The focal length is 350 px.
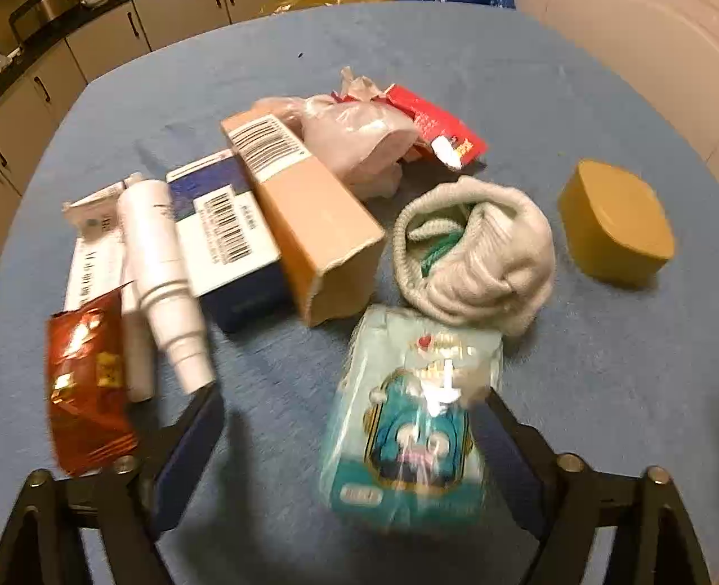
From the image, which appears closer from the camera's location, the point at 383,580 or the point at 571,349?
the point at 383,580

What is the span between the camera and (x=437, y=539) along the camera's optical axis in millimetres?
104

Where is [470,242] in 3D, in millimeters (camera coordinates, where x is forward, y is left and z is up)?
(119, -39, 18)

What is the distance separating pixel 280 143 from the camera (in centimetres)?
13.3

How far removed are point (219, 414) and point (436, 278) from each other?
0.09 metres

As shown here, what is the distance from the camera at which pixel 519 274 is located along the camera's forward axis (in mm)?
106

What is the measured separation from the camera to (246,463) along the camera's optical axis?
0.12 m

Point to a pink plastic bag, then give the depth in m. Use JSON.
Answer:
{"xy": [361, 142], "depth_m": 0.138}

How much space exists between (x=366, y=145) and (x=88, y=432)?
0.16 m

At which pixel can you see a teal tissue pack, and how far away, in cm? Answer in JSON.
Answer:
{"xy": [412, 424], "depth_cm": 10.7}

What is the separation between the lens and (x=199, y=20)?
997mm

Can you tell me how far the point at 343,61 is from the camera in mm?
266

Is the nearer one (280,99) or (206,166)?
(206,166)

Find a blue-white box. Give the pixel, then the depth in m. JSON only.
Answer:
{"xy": [226, 238], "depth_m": 0.126}

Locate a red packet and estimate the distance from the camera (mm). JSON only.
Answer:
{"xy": [434, 128], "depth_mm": 188}

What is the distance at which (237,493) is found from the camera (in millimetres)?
113

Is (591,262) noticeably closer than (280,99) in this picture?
Yes

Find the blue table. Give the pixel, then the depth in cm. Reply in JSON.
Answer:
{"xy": [603, 401], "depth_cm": 12.5}

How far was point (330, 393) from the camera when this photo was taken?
133 mm

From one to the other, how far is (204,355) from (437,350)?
0.09 metres

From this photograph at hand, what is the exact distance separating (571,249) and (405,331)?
11.4 cm

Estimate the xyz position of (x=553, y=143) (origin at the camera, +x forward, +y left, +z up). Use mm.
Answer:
(210, -142, 109)

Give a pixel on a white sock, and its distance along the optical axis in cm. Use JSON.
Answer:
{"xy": [479, 255], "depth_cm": 11.1}
